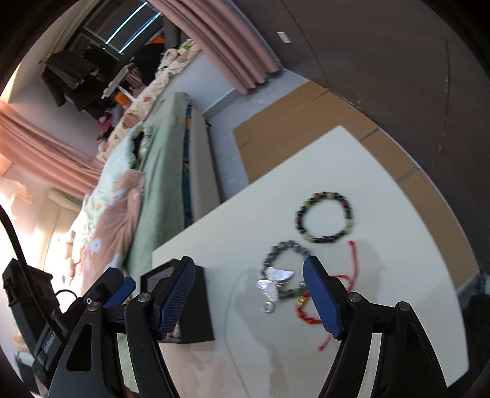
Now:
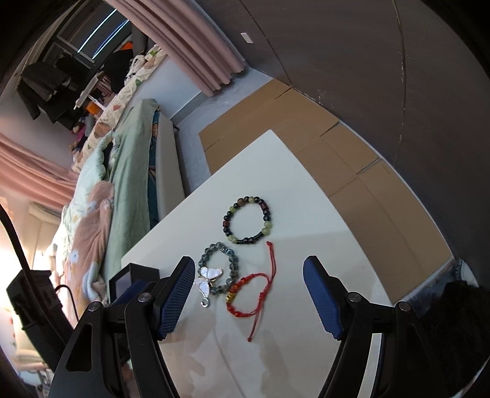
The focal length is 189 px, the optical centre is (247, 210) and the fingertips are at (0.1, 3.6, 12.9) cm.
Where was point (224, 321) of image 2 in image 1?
[291, 329]
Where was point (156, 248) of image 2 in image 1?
[200, 243]
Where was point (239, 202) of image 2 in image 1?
[315, 197]
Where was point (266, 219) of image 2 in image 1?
[347, 216]
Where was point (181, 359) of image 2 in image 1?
[224, 368]
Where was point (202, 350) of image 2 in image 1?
[255, 358]
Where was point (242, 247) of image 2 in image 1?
[319, 247]
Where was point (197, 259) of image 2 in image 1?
[260, 258]
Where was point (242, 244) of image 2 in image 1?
[319, 243]
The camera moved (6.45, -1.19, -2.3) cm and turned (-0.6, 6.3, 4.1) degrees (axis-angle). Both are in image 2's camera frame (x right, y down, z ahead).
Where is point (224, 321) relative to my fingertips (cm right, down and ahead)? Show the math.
Same point in image 1: (291, 329)
Lens distortion: too large to triangulate
Estimated depth: about 19.7 cm
Right of the camera: about -2.7 cm
Down from the camera: about 13.3 cm
Offset = (right, down, depth) - fingertips = (-2.7, 13.3, 19.7) - (0.1, 3.6, 12.9) = (-2.8, 9.7, 6.8) cm
Is that point where the fingertips would close? no
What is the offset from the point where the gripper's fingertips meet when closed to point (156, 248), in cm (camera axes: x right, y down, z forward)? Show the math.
Same point in image 1: (200, 243)
Lens distortion: too large to triangulate
Estimated depth: about 31.2 cm
Right of the camera: about -16.7 cm
Down from the camera: about 6.9 cm
Offset = (right, down, depth) - fingertips = (-16.7, 6.9, 31.2) - (0.1, 3.6, 12.9) = (-16.8, 3.3, 18.3) cm
Is that point where the fingertips would close? no
